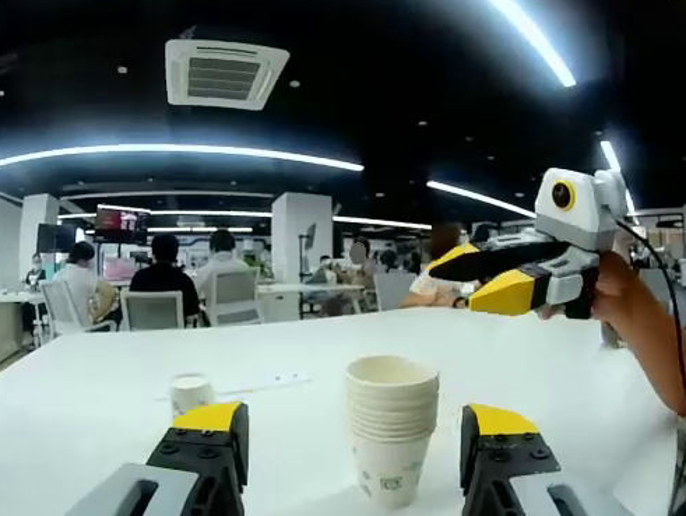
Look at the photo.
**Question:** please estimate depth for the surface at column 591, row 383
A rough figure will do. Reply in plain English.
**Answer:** The surface at column 591, row 383 sits about 0.3 m away.

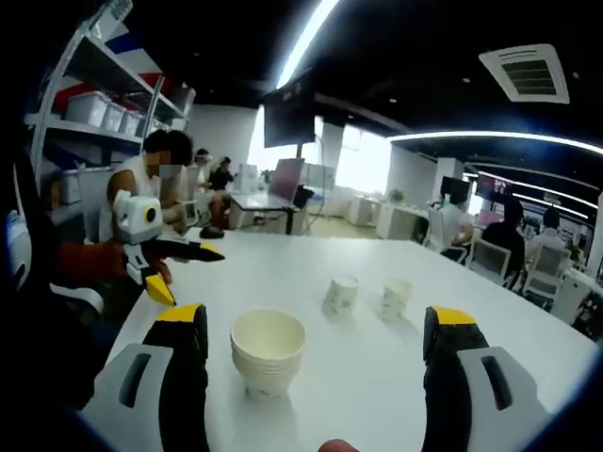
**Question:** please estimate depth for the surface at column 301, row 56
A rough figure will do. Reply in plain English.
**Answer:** The surface at column 301, row 56 sits about 1.9 m away.

